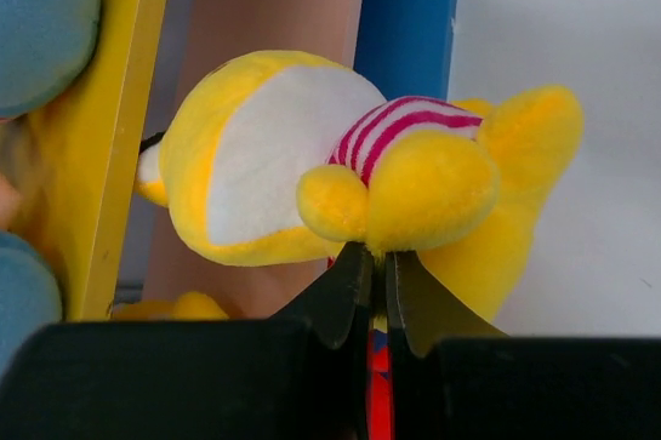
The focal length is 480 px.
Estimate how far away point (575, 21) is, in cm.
36.7
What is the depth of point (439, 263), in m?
0.14
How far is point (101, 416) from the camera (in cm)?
3.1
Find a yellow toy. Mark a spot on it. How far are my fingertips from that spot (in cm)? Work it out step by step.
Where the fingertips would meet: at (380, 240), depth ≈ 14.9 cm
Yellow toy: at (286, 160), depth ≈ 16.9 cm
Forward = object depth - fingertip depth = 16.9 - 14.9 = 2.0 cm
Right of the fingertips ≈ -3.3 cm
Down from the fingertips ≈ -2.6 cm
Straight-line distance = √(forward² + right² + down²) = √(2.0² + (-3.3)² + (-2.6)²) = 4.7 cm
